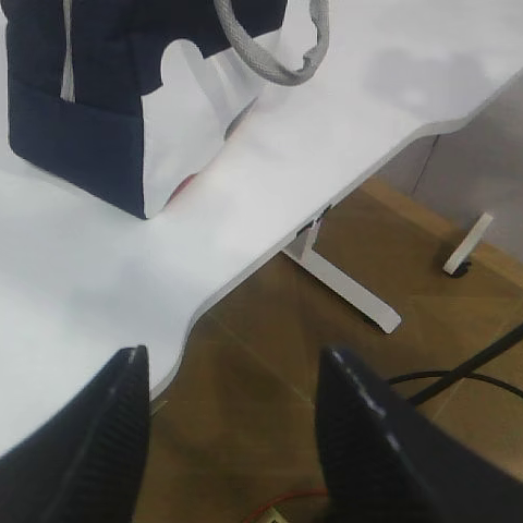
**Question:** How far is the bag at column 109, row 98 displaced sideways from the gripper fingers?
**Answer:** 8.3 cm left

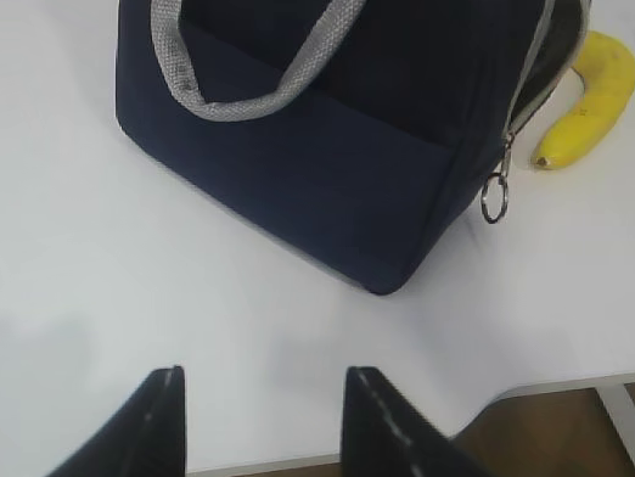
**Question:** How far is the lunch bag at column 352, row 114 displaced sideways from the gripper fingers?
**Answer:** 4.1 cm right

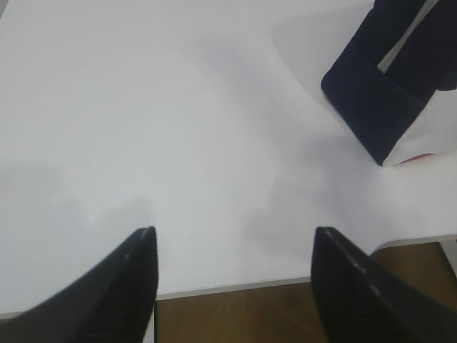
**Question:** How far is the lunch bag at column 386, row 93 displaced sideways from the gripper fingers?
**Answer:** 15.9 cm right

